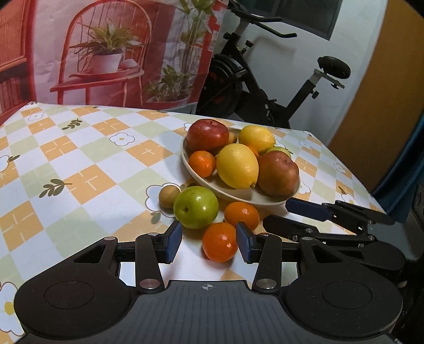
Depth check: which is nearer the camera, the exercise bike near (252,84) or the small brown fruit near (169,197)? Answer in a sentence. Between the exercise bike near (252,84) and the small brown fruit near (169,197), the one more in the foreground is the small brown fruit.
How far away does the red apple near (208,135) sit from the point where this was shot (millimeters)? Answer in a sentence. The red apple near (208,135) lies at roughly 269 millimeters from the camera.
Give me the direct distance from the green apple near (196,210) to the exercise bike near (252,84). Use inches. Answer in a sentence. The distance of the green apple near (196,210) from the exercise bike near (252,84) is about 47.0 inches.
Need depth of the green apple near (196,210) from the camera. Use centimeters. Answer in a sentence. The green apple near (196,210) appears at a camera distance of 18.6 centimeters.
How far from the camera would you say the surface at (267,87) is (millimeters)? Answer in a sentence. The surface at (267,87) appears at a camera distance of 1331 millimeters.
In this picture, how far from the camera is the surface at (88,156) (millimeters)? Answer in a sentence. In camera coordinates, the surface at (88,156) has a depth of 251 millimeters.
